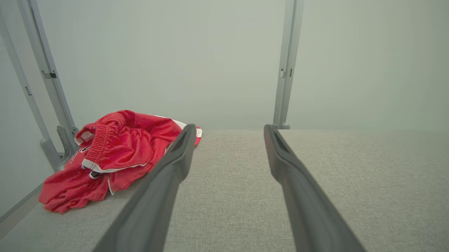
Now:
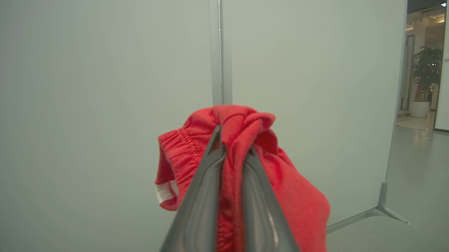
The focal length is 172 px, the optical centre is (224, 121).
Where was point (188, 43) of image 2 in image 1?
out of view
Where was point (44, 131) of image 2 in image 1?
[162, 21]
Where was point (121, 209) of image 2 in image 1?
[205, 90]
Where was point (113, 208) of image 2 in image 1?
[200, 88]
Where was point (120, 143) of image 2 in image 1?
[209, 37]
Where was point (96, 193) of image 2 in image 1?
[191, 73]
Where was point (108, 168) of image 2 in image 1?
[200, 56]
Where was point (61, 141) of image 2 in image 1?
[172, 30]
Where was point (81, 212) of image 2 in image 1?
[180, 86]
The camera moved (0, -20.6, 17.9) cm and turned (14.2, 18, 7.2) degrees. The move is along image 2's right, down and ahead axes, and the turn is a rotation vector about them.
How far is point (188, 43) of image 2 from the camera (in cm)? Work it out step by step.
In image 1: out of view, so can't triangulate
Depth by eye ≈ 53.2 cm
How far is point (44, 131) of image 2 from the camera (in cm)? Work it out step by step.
In image 1: (162, 21)
Lens distortion: too large to triangulate
Depth by eye ≈ 43.3 cm
